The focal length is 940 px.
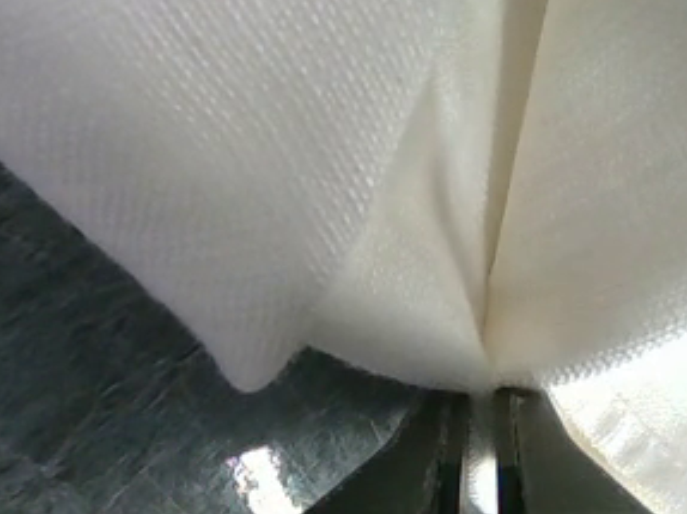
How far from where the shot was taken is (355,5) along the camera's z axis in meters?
0.086

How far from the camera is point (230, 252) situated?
9.2 cm

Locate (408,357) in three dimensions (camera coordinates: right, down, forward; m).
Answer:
(0.008, 0.013, 0.119)

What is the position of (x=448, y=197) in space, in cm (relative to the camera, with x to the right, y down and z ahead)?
(1.4, -0.8, 12.3)

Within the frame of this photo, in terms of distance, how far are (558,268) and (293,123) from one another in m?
0.053

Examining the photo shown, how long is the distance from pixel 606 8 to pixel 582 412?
68 millimetres

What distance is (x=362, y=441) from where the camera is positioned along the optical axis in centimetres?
14.6

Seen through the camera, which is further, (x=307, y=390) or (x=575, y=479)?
(x=307, y=390)

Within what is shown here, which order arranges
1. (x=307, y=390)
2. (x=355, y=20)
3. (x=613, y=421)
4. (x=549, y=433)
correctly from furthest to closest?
(x=613, y=421), (x=307, y=390), (x=549, y=433), (x=355, y=20)

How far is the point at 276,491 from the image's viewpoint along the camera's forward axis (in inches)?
5.50

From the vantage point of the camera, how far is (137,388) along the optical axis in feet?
0.386

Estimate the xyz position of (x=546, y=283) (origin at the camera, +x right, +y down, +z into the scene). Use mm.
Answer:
(28, 4, 126)

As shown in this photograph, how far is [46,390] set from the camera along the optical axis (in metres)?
0.111

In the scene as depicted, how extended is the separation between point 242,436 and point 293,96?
60 mm

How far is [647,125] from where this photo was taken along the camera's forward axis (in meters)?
0.117

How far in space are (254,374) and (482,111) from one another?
0.155ft

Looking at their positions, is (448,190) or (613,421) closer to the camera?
(448,190)

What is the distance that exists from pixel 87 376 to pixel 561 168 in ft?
0.212

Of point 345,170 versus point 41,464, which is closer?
point 345,170

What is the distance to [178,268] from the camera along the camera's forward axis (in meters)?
0.094

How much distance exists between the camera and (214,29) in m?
0.081

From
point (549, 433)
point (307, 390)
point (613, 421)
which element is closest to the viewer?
point (549, 433)
